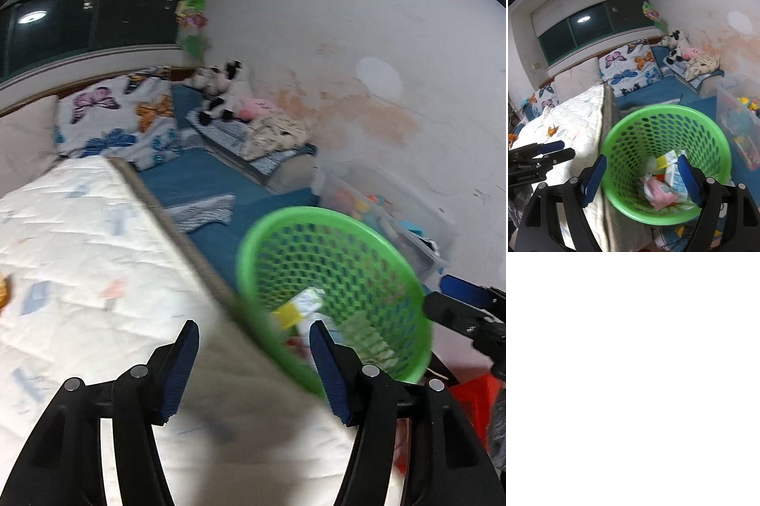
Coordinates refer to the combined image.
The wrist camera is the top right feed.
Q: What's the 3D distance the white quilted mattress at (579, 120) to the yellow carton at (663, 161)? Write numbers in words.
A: Twelve inches
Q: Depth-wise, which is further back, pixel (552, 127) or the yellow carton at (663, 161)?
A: Pixel (552, 127)
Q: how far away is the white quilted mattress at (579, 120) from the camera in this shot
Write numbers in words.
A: Fifteen inches
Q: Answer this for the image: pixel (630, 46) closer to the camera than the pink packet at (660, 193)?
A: No
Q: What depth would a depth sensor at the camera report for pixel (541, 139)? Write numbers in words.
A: Fifteen inches
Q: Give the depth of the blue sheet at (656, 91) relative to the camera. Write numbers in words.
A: Thirty-nine inches
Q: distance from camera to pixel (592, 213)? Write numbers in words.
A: Six inches
